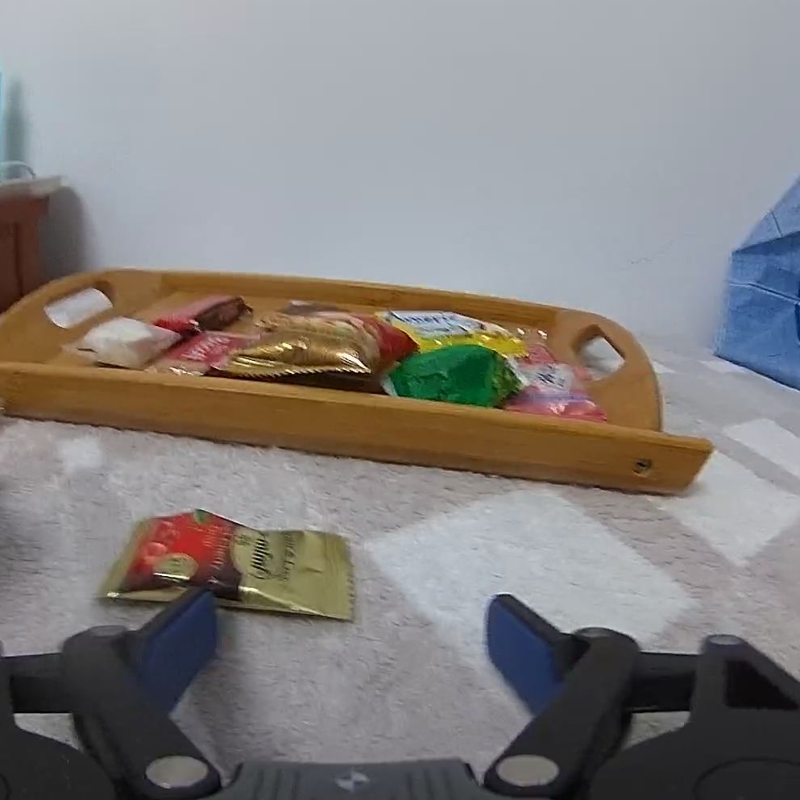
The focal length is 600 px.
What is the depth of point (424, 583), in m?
0.185
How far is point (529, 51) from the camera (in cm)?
52.3
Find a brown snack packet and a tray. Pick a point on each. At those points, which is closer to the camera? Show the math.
Brown snack packet: at (292, 572), depth ≈ 17.6 cm
Tray: at (19, 368), depth ≈ 24.9 cm
Comparison: 17.6 < 24.9
Closer to the camera: brown snack packet
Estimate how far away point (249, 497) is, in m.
0.219
